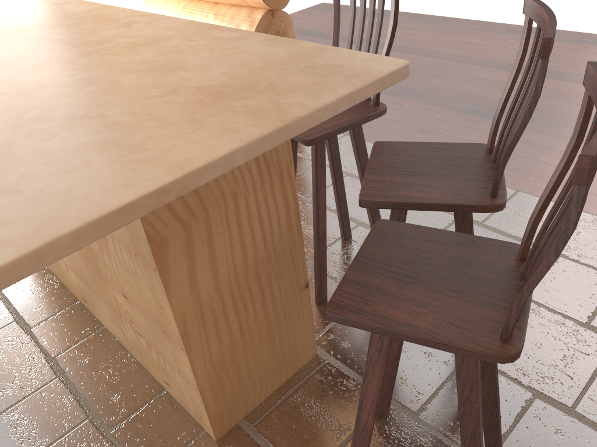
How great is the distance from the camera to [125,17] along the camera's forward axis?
2094mm

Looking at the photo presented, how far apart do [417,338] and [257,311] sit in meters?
0.80

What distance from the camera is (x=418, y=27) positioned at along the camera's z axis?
5.93 meters

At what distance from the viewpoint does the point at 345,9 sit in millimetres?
6948

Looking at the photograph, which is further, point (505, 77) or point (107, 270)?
point (505, 77)

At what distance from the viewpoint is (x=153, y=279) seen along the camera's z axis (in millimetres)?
1495

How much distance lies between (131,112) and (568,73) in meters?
4.24

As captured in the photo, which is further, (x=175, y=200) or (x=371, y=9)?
(x=371, y=9)

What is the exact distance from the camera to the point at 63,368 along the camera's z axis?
2.26 metres

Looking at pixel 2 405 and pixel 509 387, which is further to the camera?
pixel 2 405

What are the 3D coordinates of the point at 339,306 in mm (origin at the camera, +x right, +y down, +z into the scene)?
(94, 192, 1193)

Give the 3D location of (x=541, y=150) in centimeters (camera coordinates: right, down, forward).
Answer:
(158, -48, 336)

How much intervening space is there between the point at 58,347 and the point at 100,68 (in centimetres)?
141

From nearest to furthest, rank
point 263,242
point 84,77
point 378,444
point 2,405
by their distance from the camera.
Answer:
point 84,77 → point 263,242 → point 378,444 → point 2,405

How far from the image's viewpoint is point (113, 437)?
1951 mm

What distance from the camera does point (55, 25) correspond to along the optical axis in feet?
6.91

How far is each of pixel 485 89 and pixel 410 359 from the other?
2.93 metres

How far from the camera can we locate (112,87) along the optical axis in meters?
1.39

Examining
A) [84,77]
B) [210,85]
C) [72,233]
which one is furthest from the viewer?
[84,77]

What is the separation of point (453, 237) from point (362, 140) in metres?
0.93

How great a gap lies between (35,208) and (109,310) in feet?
4.55

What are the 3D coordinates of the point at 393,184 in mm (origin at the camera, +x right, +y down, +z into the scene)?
(295, -122, 1601)

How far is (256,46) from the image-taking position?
1568mm
